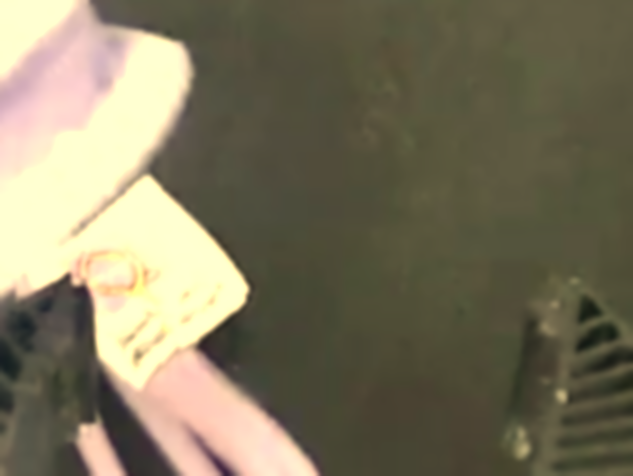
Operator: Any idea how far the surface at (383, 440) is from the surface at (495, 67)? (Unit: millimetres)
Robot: 84
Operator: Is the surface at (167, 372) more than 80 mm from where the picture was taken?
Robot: yep
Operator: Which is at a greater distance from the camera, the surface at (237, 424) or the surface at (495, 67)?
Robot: surface at (495, 67)
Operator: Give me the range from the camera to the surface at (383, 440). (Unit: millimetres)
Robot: 212
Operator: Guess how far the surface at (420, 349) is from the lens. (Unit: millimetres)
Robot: 216
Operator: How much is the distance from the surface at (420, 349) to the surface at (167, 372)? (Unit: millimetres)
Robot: 54
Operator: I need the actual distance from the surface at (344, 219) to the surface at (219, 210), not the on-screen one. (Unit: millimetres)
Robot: 26
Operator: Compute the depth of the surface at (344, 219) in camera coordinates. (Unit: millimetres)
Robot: 216
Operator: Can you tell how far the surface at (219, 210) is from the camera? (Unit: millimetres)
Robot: 209
